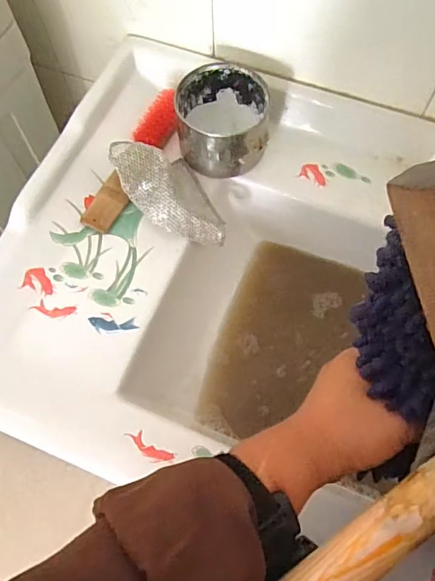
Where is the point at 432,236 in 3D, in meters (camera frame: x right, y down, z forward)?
(0.098, -0.024, 0.213)

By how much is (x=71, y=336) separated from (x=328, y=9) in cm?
43.4

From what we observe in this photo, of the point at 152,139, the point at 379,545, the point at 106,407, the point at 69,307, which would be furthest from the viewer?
the point at 152,139

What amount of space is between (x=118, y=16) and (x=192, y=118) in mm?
163

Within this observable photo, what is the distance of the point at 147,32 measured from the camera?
572 mm

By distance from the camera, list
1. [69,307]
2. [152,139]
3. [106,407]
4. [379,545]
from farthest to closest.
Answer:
[152,139], [69,307], [106,407], [379,545]

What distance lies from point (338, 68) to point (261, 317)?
0.30 meters

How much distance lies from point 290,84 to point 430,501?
17.85 inches

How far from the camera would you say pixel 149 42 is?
57.0 cm

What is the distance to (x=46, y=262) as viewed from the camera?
49.4cm

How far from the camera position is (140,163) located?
0.49 metres

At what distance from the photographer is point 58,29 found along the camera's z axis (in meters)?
0.62

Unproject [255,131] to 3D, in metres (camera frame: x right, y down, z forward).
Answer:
(0.040, -0.168, 0.493)

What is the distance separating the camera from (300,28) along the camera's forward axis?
1.682ft

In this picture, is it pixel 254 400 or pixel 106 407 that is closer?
pixel 106 407

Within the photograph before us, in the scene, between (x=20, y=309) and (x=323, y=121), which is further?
(x=323, y=121)

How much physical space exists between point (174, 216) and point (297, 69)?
0.23m

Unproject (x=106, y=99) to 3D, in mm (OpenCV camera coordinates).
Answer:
(-133, -228, 561)

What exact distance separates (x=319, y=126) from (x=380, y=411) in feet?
1.24

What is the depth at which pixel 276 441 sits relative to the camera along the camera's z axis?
0.29 meters

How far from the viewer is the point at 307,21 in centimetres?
50.8

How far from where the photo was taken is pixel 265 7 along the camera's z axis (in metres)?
0.51

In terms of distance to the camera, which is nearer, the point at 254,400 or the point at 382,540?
the point at 382,540
